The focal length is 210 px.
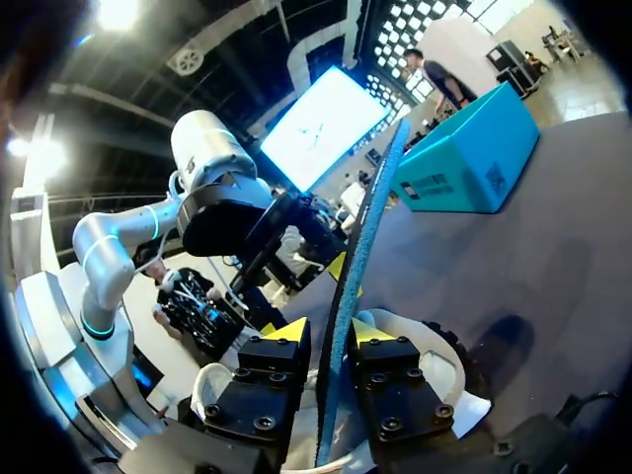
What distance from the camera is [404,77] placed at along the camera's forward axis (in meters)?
4.794

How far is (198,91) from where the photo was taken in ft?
10.080

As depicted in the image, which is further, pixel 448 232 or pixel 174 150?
pixel 448 232

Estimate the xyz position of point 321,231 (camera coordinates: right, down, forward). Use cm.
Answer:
(-0.7, -1.0, 17.7)

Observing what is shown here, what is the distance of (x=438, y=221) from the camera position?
40.2 cm

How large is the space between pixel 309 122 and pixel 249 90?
4249mm

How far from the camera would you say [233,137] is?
245 millimetres

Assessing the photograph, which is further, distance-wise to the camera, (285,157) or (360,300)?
(285,157)

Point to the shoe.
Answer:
(434, 370)

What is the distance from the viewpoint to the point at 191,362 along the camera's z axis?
6.699 feet

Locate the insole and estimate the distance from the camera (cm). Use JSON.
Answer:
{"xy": [361, 246], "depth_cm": 8.2}

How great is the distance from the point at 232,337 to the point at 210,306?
0.870 feet

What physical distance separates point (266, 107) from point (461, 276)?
20.834ft

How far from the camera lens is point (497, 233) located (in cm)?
22.2

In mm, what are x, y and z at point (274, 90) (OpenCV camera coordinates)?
(-1537, -4204, 4459)

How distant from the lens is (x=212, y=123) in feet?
0.773

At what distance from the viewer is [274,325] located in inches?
7.60

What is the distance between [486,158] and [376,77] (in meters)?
7.365

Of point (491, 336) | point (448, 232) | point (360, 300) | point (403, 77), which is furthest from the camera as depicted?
point (403, 77)
